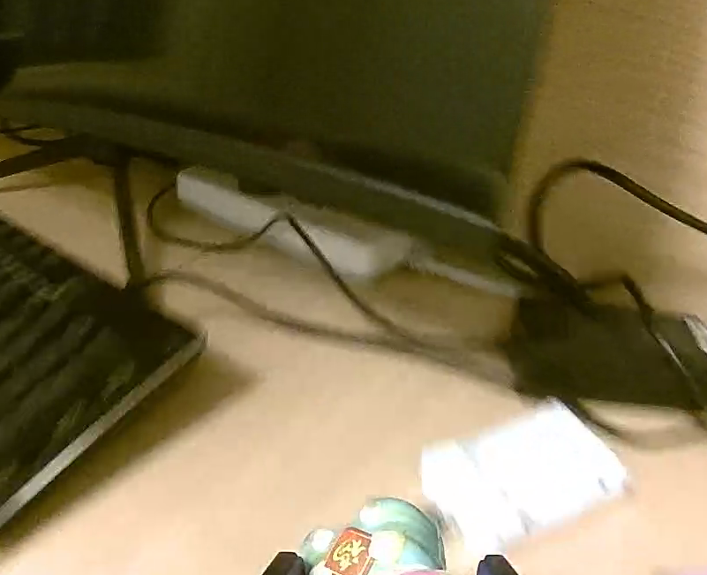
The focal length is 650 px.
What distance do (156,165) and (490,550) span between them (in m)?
0.390

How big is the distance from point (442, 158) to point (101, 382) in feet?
0.523

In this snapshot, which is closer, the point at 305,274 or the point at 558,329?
the point at 558,329

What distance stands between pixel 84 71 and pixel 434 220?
232 millimetres

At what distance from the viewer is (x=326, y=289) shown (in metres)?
0.390

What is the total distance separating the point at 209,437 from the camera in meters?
0.282

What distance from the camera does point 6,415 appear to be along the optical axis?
238 millimetres

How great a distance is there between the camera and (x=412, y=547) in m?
0.130

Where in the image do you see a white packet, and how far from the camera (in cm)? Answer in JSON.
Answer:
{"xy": [522, 471], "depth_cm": 25.5}

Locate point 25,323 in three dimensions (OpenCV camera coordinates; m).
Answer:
(-0.151, 0.011, 0.281)

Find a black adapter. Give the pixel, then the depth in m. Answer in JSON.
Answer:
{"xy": [601, 346], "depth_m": 0.306}

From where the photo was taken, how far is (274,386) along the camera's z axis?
315mm

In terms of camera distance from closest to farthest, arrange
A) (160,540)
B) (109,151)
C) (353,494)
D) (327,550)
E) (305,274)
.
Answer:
(327,550), (160,540), (353,494), (305,274), (109,151)

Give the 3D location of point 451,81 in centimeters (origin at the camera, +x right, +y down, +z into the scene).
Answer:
(3.4, -7.6, 23.5)

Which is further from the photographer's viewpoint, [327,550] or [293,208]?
[293,208]

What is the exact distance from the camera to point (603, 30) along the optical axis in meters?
0.318

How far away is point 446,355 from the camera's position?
1.118 feet

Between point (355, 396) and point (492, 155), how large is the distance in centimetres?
13.5

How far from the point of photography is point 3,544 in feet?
0.733
